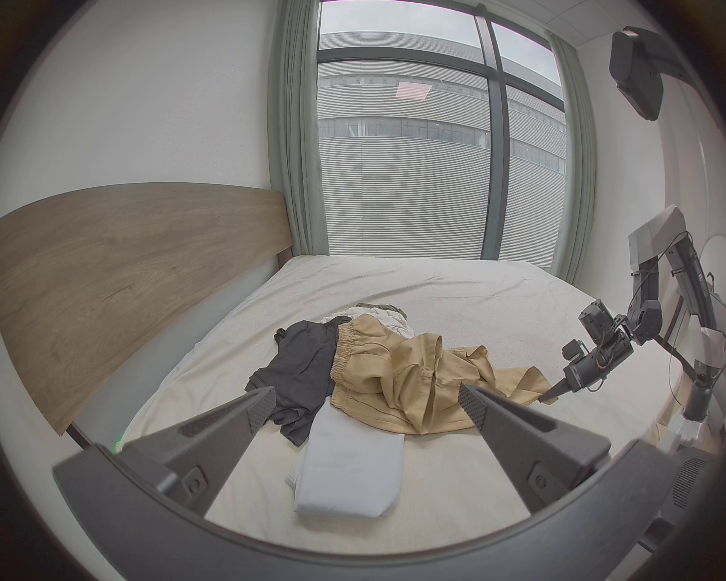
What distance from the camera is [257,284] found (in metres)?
1.005

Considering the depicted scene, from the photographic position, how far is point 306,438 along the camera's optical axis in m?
0.271

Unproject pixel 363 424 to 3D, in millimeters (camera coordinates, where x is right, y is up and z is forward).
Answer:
(0, -235, 301)

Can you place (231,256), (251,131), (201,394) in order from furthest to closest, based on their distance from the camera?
(251,131) → (231,256) → (201,394)

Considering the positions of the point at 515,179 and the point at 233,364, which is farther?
the point at 515,179

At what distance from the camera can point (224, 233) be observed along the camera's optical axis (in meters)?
0.671

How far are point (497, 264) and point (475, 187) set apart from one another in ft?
2.154

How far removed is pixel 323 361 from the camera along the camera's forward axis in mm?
417

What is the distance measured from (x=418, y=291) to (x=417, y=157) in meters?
1.121

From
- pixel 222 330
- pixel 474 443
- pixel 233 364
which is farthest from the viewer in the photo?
pixel 222 330

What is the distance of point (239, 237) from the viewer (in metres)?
0.765

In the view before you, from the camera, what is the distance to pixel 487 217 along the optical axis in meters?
1.425

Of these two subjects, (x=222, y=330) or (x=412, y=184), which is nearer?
(x=222, y=330)

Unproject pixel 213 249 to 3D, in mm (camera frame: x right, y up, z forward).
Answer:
(-551, 151, 604)

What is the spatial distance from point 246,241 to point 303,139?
2.618ft

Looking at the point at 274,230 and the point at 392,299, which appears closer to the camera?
the point at 392,299

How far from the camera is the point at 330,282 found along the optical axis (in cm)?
92.8

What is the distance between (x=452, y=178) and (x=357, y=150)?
0.769m

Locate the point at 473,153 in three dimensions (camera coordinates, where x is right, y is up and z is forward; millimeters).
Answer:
(885, 1100, 1238)

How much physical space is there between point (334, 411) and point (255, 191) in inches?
42.01

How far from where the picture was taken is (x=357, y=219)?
1.473 meters

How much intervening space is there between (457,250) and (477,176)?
647mm

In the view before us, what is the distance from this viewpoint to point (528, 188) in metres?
1.210
